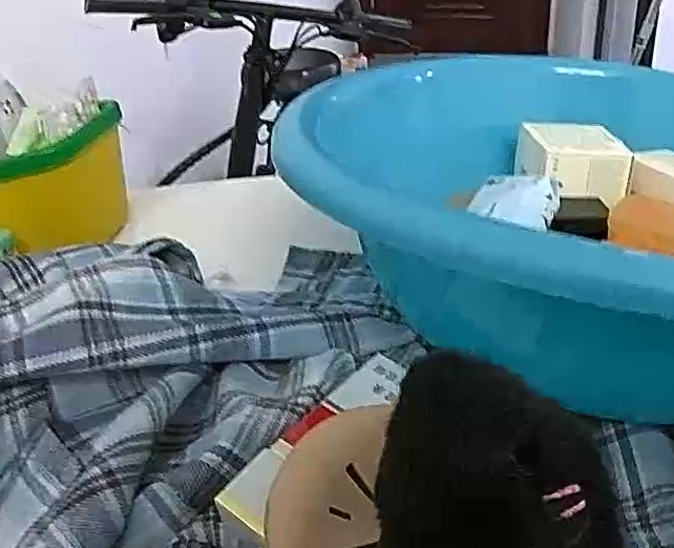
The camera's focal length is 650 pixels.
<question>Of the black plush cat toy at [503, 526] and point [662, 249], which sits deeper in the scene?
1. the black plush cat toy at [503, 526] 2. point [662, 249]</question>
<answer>2. point [662, 249]</answer>
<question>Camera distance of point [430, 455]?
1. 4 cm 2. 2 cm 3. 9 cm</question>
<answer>3. 9 cm</answer>
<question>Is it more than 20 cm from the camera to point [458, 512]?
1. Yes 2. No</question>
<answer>2. No</answer>
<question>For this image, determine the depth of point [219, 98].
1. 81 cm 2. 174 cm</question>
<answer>2. 174 cm</answer>
